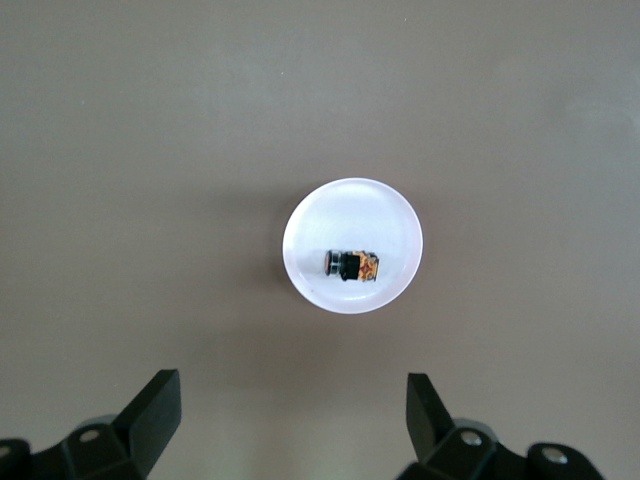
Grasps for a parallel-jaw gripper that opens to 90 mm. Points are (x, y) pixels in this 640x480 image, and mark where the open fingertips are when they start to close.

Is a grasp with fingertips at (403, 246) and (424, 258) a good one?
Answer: Yes

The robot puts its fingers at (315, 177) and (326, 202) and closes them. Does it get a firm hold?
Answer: Yes

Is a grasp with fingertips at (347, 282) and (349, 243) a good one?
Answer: Yes

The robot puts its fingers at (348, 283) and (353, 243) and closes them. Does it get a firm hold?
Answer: Yes

